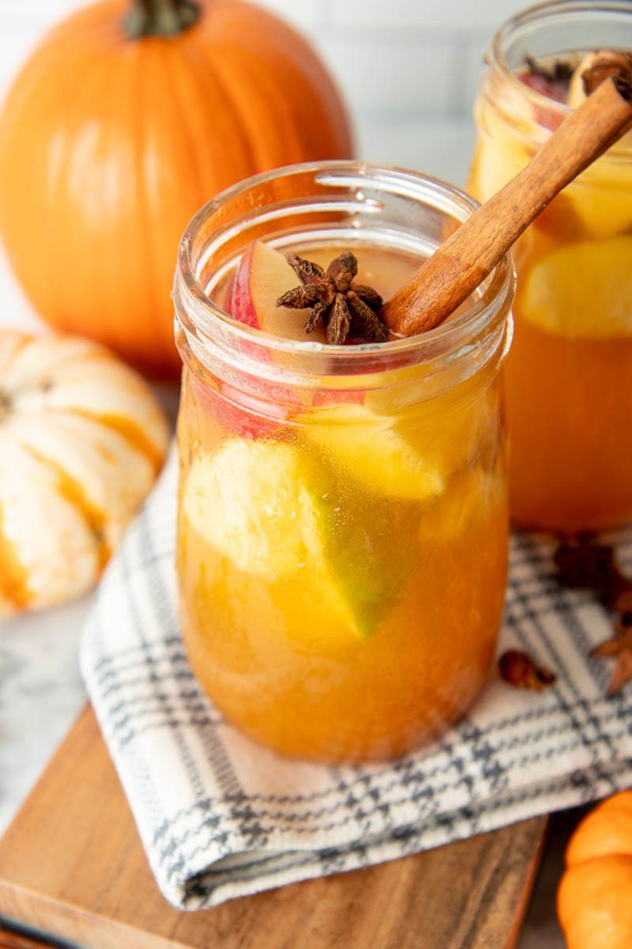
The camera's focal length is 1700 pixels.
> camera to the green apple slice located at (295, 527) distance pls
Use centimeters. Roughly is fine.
40 centimeters
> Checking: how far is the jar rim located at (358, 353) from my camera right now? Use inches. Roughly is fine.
15 inches
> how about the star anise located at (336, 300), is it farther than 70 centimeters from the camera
no
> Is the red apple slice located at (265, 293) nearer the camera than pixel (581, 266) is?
yes
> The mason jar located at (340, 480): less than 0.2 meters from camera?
no
